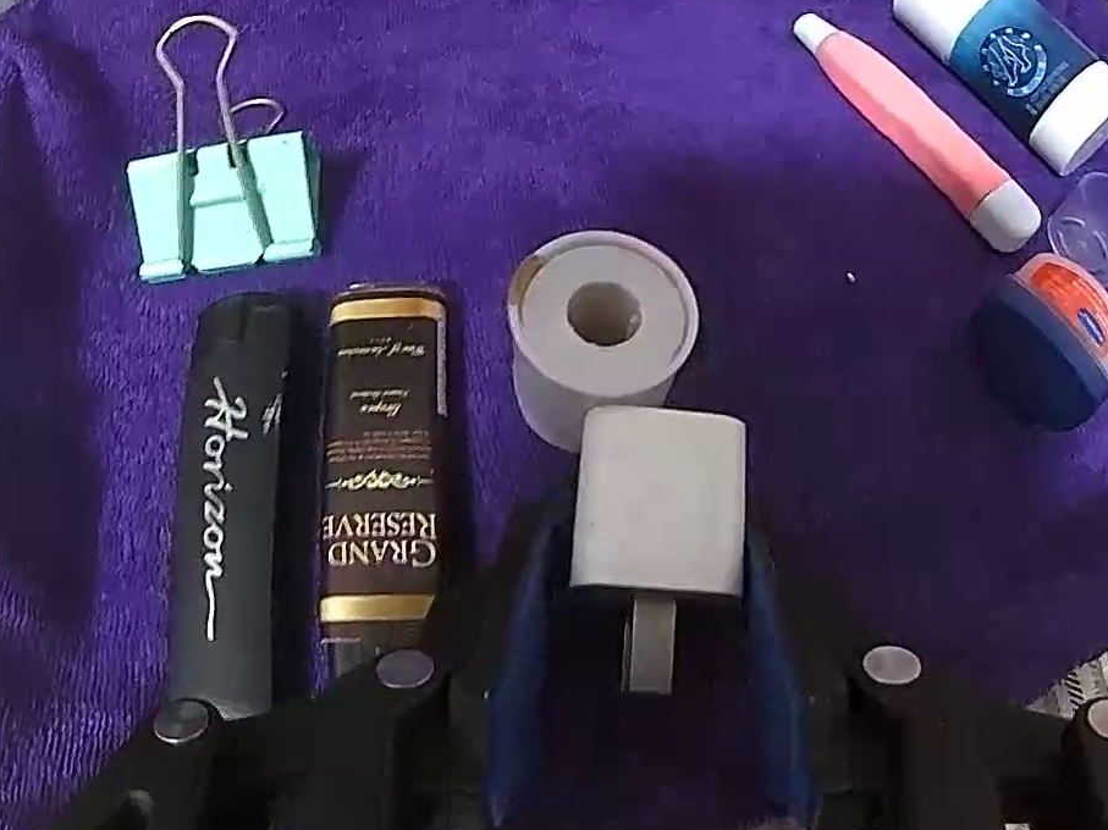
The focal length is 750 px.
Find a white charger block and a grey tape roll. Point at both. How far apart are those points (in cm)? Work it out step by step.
White charger block: at (659, 502), depth ~ 10.7 cm
Grey tape roll: at (604, 349), depth ~ 11.5 cm
Difference across the image ~ 2.3 cm
Depth difference = 11.5 - 10.7 = 0.8 cm
Distance = sqrt(difference across the image**2 + depth difference**2) = sqrt(2.3**2 + 0.8**2) = 2.4 cm
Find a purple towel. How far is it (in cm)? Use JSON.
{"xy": [536, 75], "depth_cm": 18.2}
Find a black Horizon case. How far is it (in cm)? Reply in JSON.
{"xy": [231, 502], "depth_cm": 11.1}
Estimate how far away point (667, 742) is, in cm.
11.3
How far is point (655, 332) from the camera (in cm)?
11.7
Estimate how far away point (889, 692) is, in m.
0.07
